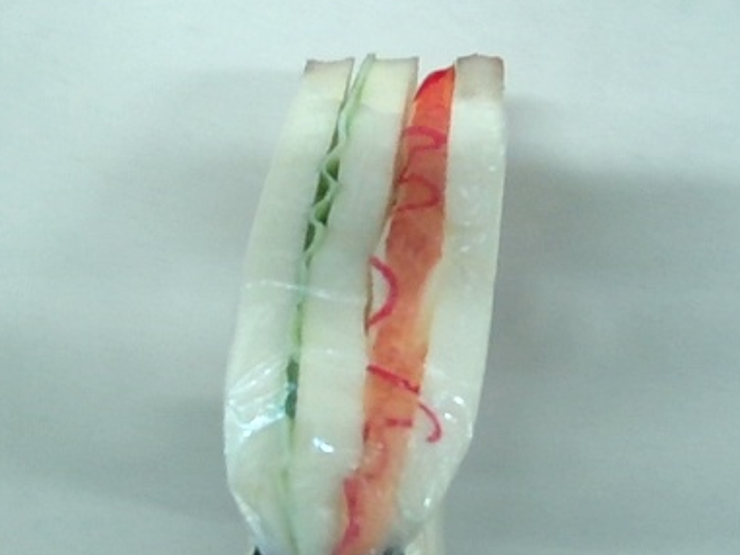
Q1. Give me the range from the camera to point column 700, row 319. Use m. Leave out the unit.
A1. 0.241

Q2. How far from the sandwich at column 366, row 321 is point column 335, row 408 in m? Leave out the unit.
A2. 0.016

Q3. Depth of the sandwich at column 366, row 321 from the viewer in m? Leave out the unit.
A3. 0.132

Q4. What's the z-distance of point column 348, row 26 from the camera in m? Leave out the unit.
A4. 0.217

